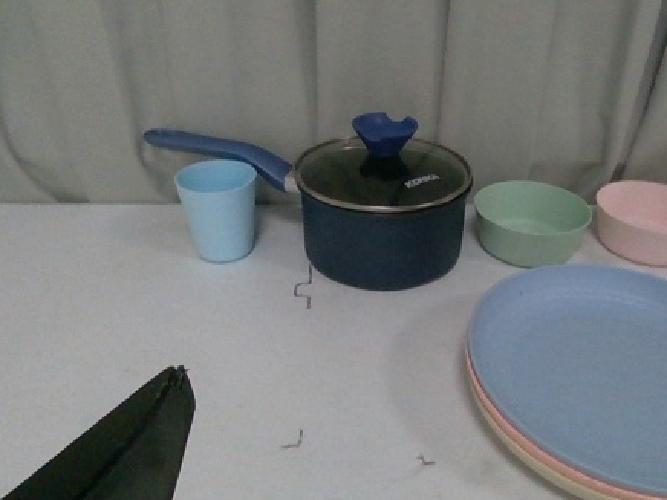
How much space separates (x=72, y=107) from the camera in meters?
0.630

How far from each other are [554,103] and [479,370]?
0.344 m

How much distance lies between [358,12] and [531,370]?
35.5cm

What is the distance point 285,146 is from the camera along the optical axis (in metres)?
0.654

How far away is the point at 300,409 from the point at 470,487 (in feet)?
0.431

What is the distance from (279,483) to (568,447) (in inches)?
7.47

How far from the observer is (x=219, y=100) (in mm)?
623

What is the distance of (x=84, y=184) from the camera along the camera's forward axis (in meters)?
0.701

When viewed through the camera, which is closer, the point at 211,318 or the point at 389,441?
the point at 389,441

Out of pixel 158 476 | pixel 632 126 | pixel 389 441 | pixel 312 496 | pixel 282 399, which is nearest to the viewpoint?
pixel 158 476

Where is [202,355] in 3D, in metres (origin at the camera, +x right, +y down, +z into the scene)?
(-0.104, 0.085, 0.498)

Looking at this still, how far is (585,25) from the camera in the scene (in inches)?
23.07

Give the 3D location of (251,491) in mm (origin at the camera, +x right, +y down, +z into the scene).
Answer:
(-51, 151, 385)

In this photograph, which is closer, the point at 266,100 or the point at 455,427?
the point at 455,427

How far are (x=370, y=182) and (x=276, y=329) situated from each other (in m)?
0.155

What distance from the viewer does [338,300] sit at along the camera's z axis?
56.1 centimetres

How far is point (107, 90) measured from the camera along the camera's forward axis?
0.618m

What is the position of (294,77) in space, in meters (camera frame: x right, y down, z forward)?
(-0.038, -0.173, 0.611)

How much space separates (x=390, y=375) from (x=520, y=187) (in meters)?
0.312

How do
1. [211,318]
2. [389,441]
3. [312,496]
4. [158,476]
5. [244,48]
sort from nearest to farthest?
1. [158,476]
2. [312,496]
3. [389,441]
4. [211,318]
5. [244,48]

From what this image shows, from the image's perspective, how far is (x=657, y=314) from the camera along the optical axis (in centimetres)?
49.7

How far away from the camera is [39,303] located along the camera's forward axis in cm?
56.6
